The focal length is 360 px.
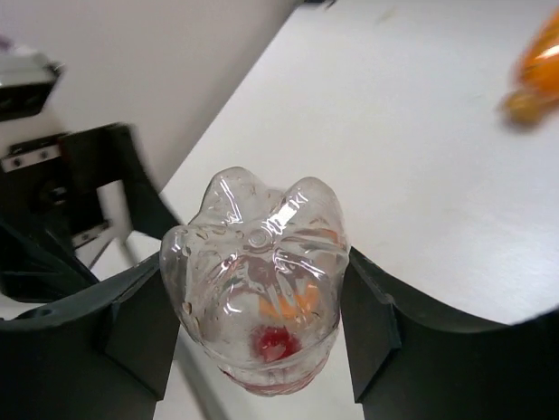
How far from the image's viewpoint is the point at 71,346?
64mm

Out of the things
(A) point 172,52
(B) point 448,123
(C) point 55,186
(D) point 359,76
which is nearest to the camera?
(C) point 55,186

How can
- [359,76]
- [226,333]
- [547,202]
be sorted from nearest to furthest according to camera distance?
[226,333]
[547,202]
[359,76]

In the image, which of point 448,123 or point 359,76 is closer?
point 448,123

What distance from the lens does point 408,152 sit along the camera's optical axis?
1.576 ft

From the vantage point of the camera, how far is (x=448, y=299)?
1.230ft

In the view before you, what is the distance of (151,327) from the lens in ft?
0.34

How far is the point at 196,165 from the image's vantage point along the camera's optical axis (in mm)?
780

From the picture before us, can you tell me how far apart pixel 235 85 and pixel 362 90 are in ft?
1.27

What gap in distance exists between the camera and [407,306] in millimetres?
82

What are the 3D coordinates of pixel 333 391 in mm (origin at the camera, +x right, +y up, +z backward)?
(62, -209, -403)

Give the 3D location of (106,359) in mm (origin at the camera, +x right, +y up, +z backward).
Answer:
(-38, -33, -77)

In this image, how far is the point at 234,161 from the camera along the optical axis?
704mm

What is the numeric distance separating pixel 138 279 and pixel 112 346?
2.4 centimetres

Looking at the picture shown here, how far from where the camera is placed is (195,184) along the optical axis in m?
0.75

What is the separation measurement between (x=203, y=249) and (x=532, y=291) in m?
0.35

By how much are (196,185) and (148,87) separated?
0.23 metres

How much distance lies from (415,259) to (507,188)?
0.412 feet

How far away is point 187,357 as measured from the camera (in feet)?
1.82

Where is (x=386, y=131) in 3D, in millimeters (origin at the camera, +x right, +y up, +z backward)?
(156, 114, -516)

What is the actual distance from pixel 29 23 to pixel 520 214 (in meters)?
0.77

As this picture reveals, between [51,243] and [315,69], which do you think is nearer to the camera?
[51,243]

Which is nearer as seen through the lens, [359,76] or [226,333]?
[226,333]
